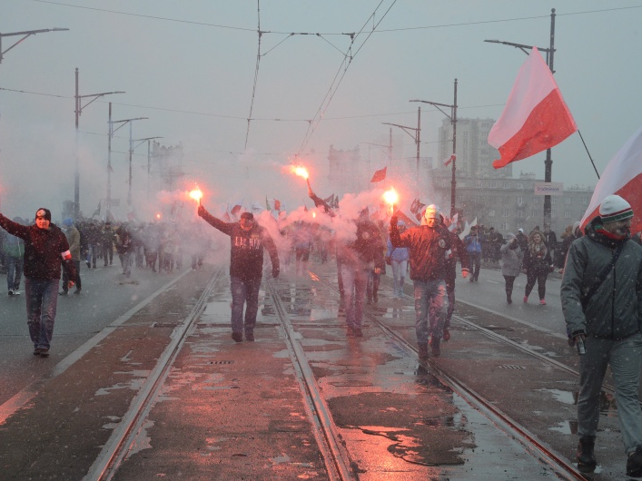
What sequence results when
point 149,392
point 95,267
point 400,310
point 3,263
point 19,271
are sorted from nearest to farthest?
point 149,392 < point 400,310 < point 19,271 < point 3,263 < point 95,267

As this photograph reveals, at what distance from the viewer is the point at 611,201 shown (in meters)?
5.62

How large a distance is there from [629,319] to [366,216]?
7785 millimetres

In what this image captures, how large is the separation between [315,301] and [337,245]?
15.0 feet

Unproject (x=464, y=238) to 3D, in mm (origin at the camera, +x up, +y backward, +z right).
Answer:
(68, -26755, 4345)

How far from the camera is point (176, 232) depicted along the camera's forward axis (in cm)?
3053

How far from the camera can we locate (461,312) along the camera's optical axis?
15626 millimetres

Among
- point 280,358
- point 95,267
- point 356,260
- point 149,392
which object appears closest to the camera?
point 149,392

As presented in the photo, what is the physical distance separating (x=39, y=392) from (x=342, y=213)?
9335 mm

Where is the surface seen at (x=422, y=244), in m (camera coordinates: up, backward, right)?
(-0.05, -9.99, 1.15)

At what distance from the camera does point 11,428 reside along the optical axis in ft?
20.8

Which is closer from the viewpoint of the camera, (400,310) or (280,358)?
(280,358)

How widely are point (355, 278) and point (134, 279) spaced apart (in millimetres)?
13979

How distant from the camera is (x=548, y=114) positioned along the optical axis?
11.7m

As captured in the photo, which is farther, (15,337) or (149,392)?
(15,337)

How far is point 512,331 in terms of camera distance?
1284 cm

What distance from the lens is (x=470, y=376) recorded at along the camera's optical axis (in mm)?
8879

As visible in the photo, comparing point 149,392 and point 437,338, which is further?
point 437,338

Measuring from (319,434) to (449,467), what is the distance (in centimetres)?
117

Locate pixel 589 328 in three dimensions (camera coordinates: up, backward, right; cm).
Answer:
(-56, -562, 171)

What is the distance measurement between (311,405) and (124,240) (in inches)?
753

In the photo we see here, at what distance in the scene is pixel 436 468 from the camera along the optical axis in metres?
5.47

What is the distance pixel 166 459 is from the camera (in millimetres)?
5612
